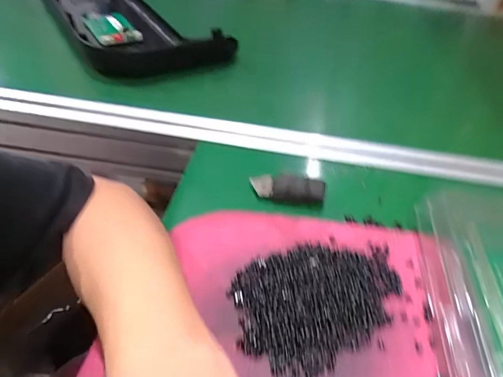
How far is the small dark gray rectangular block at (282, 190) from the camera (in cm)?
35.5
